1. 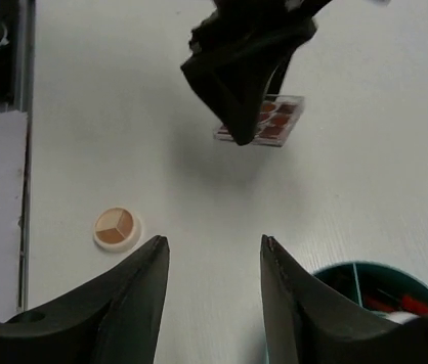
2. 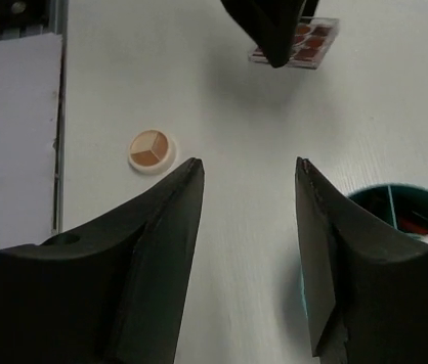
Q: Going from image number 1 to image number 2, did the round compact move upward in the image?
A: yes
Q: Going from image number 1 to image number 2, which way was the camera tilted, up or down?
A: down
